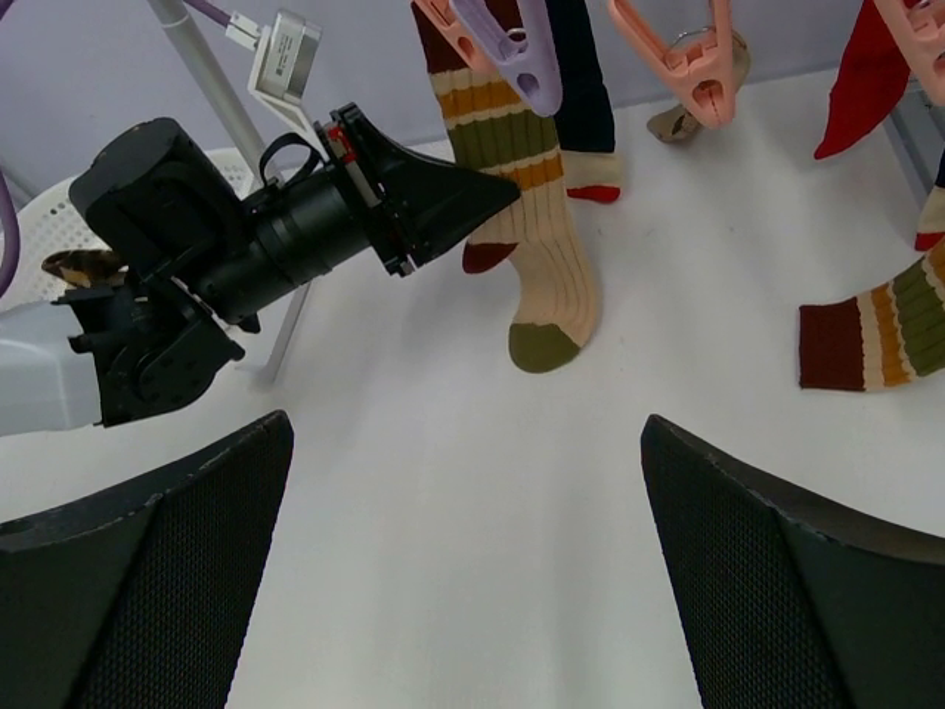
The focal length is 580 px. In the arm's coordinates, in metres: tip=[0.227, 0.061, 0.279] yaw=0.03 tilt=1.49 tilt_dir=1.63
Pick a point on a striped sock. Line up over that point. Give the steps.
Striped sock: pixel (877, 340)
Spot straight below the gripper: (596, 619)
Offset right in the picture: about 0.211 m
Offset up in the picture: about 0.162 m
Picture right, in the arm's axes = (cos(yaw), sin(yaw)) = (cos(0.03), sin(0.03)) = (1.000, 0.030)
Picture up, in the arm's axes = (-sin(yaw), cos(yaw)) = (-0.030, 1.000)
Move = offset right * picture right + offset up * picture up = 0.211 * (1.000, 0.030) + 0.162 * (-0.030, 1.000) = (0.206, 0.168) m
Target = tip + move = (0.227, 0.061) + (0.206, 0.168) = (0.433, 0.229) m
Length of the move = sqrt(0.206^2 + 0.168^2) = 0.266 m
Lined up to begin with (within 0.02 m)? 0.266 >= 0.02, so no
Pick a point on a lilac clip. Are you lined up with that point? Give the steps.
Lilac clip: pixel (523, 55)
Spot straight below the gripper: (596, 619)
Offset right in the picture: about 0.020 m, ignoring height (the point only appears left of the landing spot because of the viewpoint)
Offset up in the picture: about 0.208 m
Picture right, in the arm's axes = (cos(yaw), sin(yaw)) = (cos(0.03), sin(0.03)) = (1.000, 0.030)
Picture up, in the arm's axes = (-sin(yaw), cos(yaw)) = (-0.030, 1.000)
Move = offset right * picture right + offset up * picture up = 0.020 * (1.000, 0.030) + 0.208 * (-0.030, 1.000) = (0.014, 0.209) m
Target = tip + move = (0.227, 0.061) + (0.014, 0.209) = (0.241, 0.270) m
Length of the move = sqrt(0.014^2 + 0.209^2) = 0.209 m
Lined up (within 0.02 m)? 0.209 >= 0.02, so no
